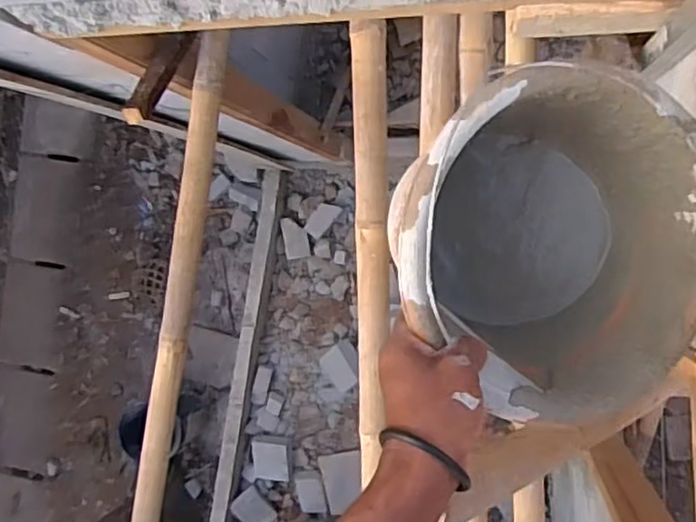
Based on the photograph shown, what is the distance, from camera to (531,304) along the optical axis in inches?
23.20

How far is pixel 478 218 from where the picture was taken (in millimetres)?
588

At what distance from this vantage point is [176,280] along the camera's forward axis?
134.6 cm

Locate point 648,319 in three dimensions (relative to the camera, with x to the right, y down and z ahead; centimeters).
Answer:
(23.9, 4.7, 52.2)

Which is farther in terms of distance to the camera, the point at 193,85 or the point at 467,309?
the point at 193,85

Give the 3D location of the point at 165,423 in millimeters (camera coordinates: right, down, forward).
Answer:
(-381, 340, 1391)

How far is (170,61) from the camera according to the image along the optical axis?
1.215 m

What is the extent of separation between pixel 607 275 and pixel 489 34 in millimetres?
666

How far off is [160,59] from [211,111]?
0.164 metres

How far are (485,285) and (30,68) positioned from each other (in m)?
1.085

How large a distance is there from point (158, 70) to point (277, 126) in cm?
88.7

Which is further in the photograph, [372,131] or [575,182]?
[372,131]

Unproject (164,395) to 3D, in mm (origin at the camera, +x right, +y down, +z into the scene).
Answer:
(-379, 278, 1376)

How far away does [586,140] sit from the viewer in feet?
1.763

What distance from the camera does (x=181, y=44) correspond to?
1.238 m

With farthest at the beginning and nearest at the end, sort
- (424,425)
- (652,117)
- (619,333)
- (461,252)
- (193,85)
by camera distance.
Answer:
1. (193,85)
2. (461,252)
3. (619,333)
4. (652,117)
5. (424,425)

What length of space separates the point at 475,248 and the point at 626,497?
1248 millimetres

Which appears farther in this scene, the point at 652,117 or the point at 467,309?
the point at 467,309

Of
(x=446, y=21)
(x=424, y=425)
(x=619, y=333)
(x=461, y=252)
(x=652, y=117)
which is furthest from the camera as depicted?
(x=446, y=21)

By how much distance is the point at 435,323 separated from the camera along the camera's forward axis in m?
0.433

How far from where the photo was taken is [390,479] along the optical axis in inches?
15.07

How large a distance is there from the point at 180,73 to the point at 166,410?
0.694 metres

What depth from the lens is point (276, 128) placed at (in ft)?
6.696
